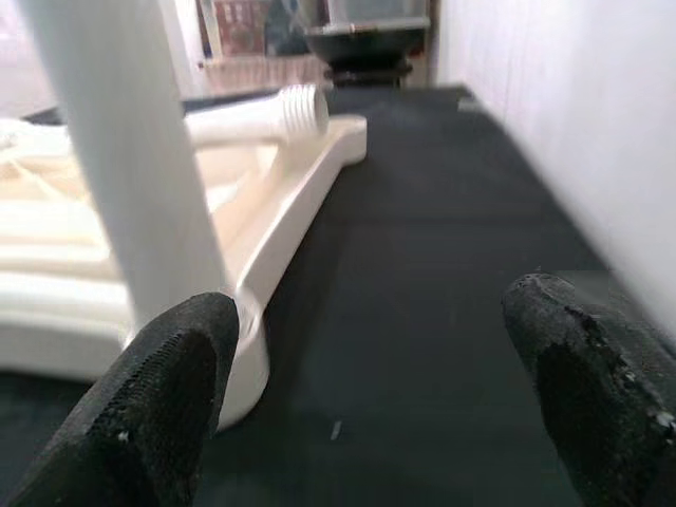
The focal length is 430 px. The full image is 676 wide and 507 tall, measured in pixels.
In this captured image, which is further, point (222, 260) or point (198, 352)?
point (222, 260)

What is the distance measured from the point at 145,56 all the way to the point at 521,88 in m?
0.50

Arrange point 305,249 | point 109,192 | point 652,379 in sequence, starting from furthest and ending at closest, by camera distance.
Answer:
point 305,249, point 109,192, point 652,379

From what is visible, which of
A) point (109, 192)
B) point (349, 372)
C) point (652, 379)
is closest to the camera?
point (652, 379)

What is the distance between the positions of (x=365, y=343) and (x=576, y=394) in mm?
168

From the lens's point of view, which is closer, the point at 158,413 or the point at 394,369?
the point at 158,413

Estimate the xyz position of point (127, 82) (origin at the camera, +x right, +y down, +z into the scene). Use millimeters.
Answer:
(-61, -49, 126)

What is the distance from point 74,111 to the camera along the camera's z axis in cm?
12.4

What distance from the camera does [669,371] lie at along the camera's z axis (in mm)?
63

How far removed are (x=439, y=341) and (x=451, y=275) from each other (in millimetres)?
68

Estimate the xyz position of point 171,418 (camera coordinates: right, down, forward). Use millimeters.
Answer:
(-26, 27, 68)

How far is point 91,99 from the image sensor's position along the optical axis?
0.12 metres

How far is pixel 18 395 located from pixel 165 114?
0.17 metres

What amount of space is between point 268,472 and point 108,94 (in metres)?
0.15

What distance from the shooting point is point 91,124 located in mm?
126

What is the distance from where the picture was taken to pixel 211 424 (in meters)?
0.09

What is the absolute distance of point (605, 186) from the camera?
33.3 centimetres

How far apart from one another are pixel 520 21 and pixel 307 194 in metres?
0.39

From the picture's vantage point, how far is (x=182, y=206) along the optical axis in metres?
0.14

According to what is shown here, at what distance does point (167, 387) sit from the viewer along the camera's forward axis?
67mm

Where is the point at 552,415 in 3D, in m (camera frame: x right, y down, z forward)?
(0.041, 0.031, 0.080)

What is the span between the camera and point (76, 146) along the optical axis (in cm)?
13.0

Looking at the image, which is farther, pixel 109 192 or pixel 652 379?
pixel 109 192
